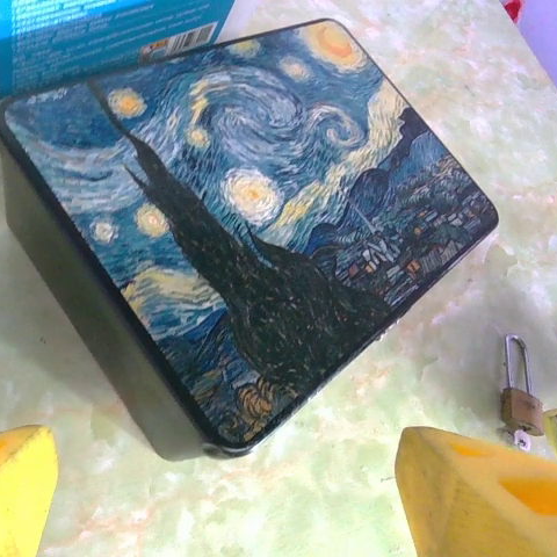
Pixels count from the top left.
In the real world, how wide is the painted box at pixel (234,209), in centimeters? 18 centimeters.
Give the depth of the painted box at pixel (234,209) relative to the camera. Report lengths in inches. 8 inches.
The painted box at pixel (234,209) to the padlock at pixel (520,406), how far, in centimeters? 27 centimeters.
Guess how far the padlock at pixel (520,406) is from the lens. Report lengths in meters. 0.33 meters.
